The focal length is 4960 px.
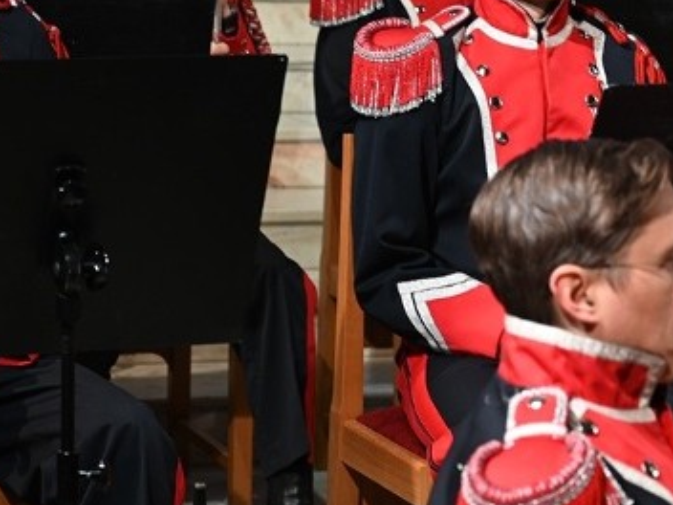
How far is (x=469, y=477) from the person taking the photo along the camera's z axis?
4.47 meters

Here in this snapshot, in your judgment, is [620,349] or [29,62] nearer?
[620,349]

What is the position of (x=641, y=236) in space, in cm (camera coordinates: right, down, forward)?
(28, -1, 455)

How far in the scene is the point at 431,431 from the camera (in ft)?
26.2

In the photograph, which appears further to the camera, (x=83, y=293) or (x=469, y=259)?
(x=469, y=259)

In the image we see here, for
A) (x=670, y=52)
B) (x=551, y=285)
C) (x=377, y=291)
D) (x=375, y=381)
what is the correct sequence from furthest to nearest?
(x=375, y=381)
(x=670, y=52)
(x=377, y=291)
(x=551, y=285)

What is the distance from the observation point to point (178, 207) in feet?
22.2

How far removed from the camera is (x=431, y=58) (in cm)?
827

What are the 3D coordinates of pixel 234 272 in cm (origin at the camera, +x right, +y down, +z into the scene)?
(-14, 3, 691)

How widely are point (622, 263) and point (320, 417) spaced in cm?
614

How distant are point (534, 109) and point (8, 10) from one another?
2.96ft

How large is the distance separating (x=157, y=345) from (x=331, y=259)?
3627mm

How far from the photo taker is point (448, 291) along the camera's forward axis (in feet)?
26.1

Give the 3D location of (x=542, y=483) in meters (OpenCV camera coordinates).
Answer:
(0.18, 0.20, 4.36)

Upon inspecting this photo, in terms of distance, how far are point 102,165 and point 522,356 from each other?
202cm

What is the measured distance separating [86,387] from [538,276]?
3.07 metres

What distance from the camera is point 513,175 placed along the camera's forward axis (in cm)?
462

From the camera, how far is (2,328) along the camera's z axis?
6626 millimetres

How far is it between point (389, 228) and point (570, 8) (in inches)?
32.0

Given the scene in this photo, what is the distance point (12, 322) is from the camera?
6.63m

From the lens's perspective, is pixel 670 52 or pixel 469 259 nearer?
pixel 469 259

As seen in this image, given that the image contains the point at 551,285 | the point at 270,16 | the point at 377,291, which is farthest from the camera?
the point at 270,16

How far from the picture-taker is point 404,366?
835cm
